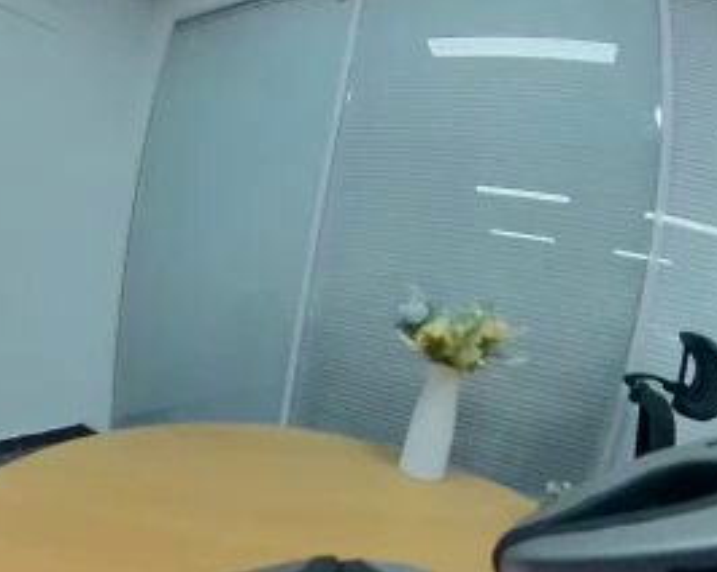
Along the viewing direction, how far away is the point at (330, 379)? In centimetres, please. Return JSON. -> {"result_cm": 139.3}
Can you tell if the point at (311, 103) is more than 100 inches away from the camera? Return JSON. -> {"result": false}
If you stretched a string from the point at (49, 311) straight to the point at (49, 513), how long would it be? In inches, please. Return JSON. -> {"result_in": 65.0}
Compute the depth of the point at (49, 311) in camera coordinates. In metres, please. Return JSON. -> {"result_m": 1.617}
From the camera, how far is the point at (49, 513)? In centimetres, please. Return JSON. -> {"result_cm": 36.7}
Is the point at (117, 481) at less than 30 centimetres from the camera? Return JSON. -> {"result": false}
